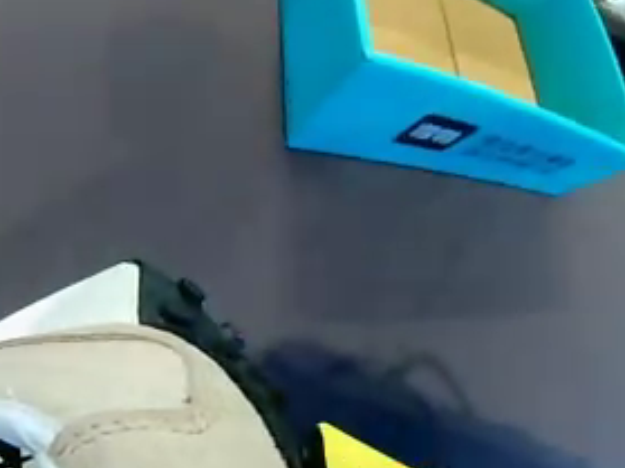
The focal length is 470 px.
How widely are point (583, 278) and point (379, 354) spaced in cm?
33.1

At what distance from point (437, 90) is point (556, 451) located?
1.397ft

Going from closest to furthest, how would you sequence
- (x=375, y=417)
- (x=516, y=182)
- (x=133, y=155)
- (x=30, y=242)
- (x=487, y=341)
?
(x=30, y=242)
(x=133, y=155)
(x=375, y=417)
(x=487, y=341)
(x=516, y=182)

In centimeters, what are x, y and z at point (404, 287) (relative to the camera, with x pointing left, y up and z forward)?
(-8.2, -4.7, 41.1)

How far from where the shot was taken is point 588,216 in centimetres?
56.9

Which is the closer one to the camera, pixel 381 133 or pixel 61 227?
pixel 61 227

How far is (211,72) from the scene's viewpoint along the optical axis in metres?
0.385

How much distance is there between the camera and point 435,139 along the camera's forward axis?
0.386 metres

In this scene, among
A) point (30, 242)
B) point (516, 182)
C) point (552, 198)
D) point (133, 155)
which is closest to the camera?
point (30, 242)

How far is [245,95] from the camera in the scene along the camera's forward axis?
39.3 cm

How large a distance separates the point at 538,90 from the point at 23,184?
23.74 inches

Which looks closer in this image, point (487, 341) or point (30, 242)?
point (30, 242)

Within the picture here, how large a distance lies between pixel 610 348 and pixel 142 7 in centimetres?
68.1

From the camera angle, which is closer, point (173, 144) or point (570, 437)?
point (173, 144)

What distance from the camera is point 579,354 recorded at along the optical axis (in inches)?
19.68

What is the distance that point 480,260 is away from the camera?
0.458m

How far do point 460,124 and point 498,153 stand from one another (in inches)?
3.14

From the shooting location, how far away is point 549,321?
48.6cm

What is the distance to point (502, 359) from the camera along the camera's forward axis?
44.3cm

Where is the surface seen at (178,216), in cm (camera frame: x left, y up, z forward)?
(10.0, 1.4, 34.3)

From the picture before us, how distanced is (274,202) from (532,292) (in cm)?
30.7

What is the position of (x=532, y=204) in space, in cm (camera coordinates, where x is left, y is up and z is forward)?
(-26.0, 3.6, 51.6)

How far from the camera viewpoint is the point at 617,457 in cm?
50.7
